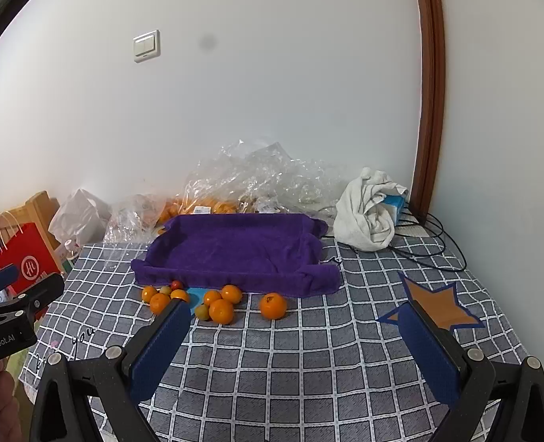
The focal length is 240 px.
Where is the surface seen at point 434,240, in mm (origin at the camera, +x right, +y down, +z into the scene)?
(392, 45, 498)

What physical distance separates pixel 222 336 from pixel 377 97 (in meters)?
0.68

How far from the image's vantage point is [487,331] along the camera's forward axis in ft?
0.86

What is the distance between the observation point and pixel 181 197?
68.4 cm

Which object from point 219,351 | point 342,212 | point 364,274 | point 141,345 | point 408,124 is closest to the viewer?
point 141,345

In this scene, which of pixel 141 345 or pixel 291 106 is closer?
pixel 141 345

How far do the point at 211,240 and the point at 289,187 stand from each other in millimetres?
246

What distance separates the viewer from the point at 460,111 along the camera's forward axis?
434mm

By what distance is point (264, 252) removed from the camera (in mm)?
508

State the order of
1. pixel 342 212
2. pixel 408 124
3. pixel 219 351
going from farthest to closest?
pixel 408 124 → pixel 342 212 → pixel 219 351

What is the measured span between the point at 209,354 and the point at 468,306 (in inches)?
17.71

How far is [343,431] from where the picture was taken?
0.20 metres

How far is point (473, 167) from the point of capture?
0.42 metres

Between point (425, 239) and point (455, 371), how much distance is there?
1.804 ft

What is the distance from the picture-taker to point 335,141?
645 millimetres

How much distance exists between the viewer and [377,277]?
41.6cm

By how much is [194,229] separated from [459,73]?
0.80 meters

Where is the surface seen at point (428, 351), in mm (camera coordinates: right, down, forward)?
(58, 49, 68)

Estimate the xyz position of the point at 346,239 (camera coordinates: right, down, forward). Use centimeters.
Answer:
(15.2, 3.8, 48.5)

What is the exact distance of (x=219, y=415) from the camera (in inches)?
9.12

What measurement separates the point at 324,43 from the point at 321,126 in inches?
9.45

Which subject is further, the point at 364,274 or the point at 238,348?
the point at 364,274

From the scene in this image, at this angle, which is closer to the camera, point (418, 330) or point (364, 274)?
point (418, 330)
